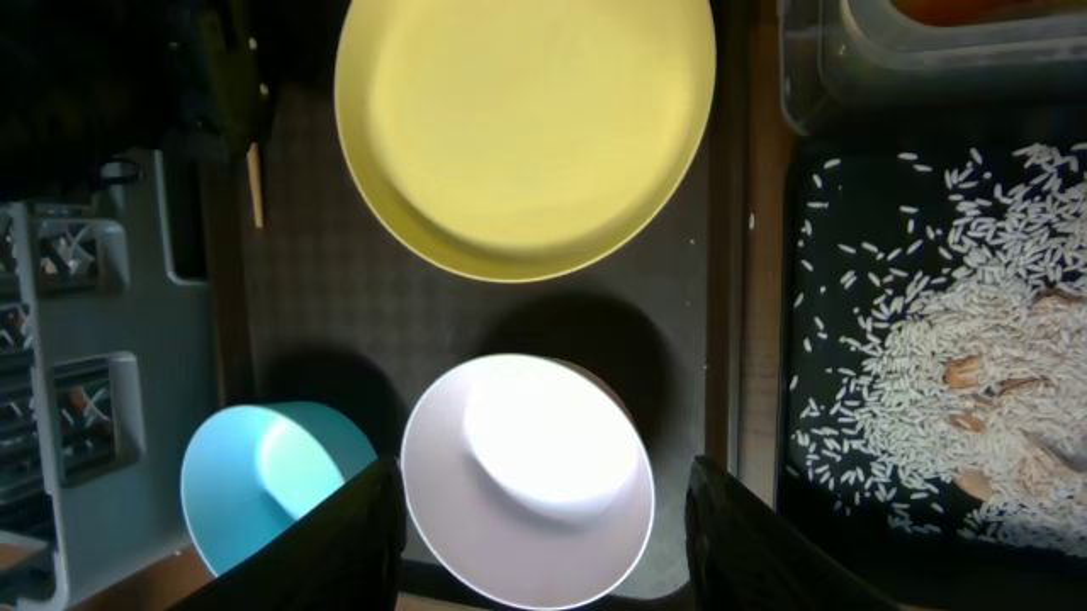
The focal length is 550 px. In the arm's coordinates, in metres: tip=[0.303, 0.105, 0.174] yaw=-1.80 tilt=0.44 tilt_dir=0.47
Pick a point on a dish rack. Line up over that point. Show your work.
Dish rack: at (107, 379)
Where the gripper would land: (649, 342)
Offset right in the image: about -0.274 m
Offset up in the image: about -0.025 m
Image right, in the arm's axes = (cos(yaw), sin(yaw)) = (cos(-1.80), sin(-1.80)) = (-0.227, -0.974)
Image up, in the arm's axes = (-sin(yaw), cos(yaw)) = (0.974, -0.227)
Move = offset right * image right + offset up * image up = -0.274 * (-0.227, -0.974) + (-0.025) * (0.974, -0.227) = (0.038, 0.273) m
Goal = tip + move = (0.303, 0.105) + (0.038, 0.273) = (0.341, 0.378) m
Distance to move = sqrt(0.038^2 + 0.273^2) = 0.276 m
Lined up already (within 0.02 m)? 0.276 >= 0.02, so no
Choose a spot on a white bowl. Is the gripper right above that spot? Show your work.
White bowl: at (522, 452)
Where the gripper would land: (649, 342)
Offset right in the image: about -0.066 m
Offset up in the image: about -0.063 m
Image right, in the arm's axes = (cos(yaw), sin(yaw)) = (cos(-1.80), sin(-1.80)) = (-0.227, -0.974)
Image up, in the arm's axes = (-sin(yaw), cos(yaw)) = (0.974, -0.227)
Move = offset right * image right + offset up * image up = -0.066 * (-0.227, -0.974) + (-0.063) * (0.974, -0.227) = (-0.046, 0.079) m
Goal = tip + move = (0.303, 0.105) + (-0.046, 0.079) = (0.257, 0.184) m
Distance to move = sqrt((-0.046)^2 + 0.079^2) = 0.091 m
Lined up (within 0.02 m)? 0.091 >= 0.02, so no
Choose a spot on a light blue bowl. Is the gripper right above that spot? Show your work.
Light blue bowl: at (274, 455)
Where the gripper would land: (649, 342)
Offset right in the image: about -0.228 m
Offset up in the image: about -0.084 m
Image right, in the arm's axes = (cos(yaw), sin(yaw)) = (cos(-1.80), sin(-1.80)) = (-0.227, -0.974)
Image up, in the arm's axes = (-sin(yaw), cos(yaw)) = (0.974, -0.227)
Move = offset right * image right + offset up * image up = -0.228 * (-0.227, -0.974) + (-0.084) * (0.974, -0.227) = (-0.030, 0.241) m
Goal = tip + move = (0.303, 0.105) + (-0.030, 0.241) = (0.273, 0.346) m
Distance to move = sqrt((-0.030)^2 + 0.241^2) = 0.243 m
Lined up (within 0.02 m)? 0.243 >= 0.02, so no
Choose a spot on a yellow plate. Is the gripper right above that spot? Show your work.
Yellow plate: at (522, 104)
Where the gripper would land: (649, 342)
Offset right in the image: about -0.064 m
Offset up in the image: about 0.115 m
Image right, in the arm's axes = (cos(yaw), sin(yaw)) = (cos(-1.80), sin(-1.80)) = (-0.227, -0.974)
Image up, in the arm's axes = (-sin(yaw), cos(yaw)) = (0.974, -0.227)
Move = offset right * image right + offset up * image up = -0.064 * (-0.227, -0.974) + 0.115 * (0.974, -0.227) = (0.127, 0.036) m
Goal = tip + move = (0.303, 0.105) + (0.127, 0.036) = (0.430, 0.141) m
Distance to move = sqrt(0.127^2 + 0.036^2) = 0.132 m
Lined up (within 0.02 m)? 0.132 >= 0.02, so no
